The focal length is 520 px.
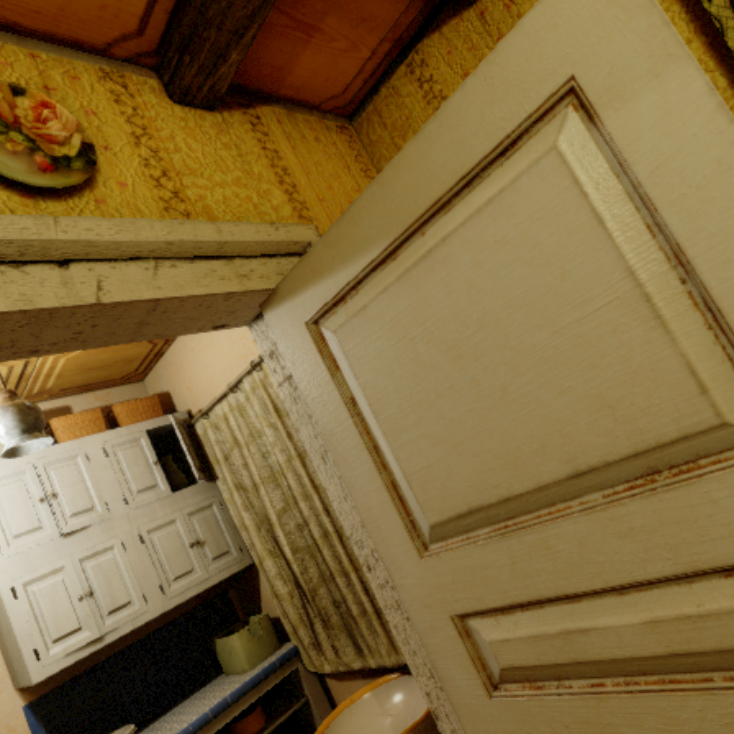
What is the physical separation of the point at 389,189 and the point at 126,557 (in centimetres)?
267

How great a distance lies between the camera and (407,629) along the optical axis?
1.44 meters

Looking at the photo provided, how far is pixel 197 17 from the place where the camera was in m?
1.48

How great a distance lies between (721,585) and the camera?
2.94 feet

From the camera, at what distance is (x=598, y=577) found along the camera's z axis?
1.02m

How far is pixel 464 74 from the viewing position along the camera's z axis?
193 cm

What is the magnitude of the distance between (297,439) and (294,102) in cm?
157

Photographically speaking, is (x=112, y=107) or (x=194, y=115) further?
(x=194, y=115)

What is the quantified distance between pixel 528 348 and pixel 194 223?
89 cm

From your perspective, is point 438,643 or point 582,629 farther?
point 438,643

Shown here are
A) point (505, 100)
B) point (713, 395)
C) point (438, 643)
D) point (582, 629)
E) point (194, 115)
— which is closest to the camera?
point (713, 395)

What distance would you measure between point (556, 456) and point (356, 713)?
2.23 metres

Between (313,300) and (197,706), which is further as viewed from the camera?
(197,706)

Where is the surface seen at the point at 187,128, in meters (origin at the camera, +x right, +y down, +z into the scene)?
(-0.54, -0.72, 1.62)

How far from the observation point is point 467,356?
1.13m

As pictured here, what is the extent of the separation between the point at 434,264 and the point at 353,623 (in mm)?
2250

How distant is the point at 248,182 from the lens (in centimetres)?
168

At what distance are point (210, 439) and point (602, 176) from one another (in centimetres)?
288

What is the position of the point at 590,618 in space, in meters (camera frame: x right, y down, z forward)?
(0.46, 0.52, 1.05)

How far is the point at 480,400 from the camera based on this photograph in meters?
1.12

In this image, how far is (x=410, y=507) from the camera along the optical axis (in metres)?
1.33

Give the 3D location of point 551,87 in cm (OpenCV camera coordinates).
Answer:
(32, -48, 93)

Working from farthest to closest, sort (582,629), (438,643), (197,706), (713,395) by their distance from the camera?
(197,706)
(438,643)
(582,629)
(713,395)
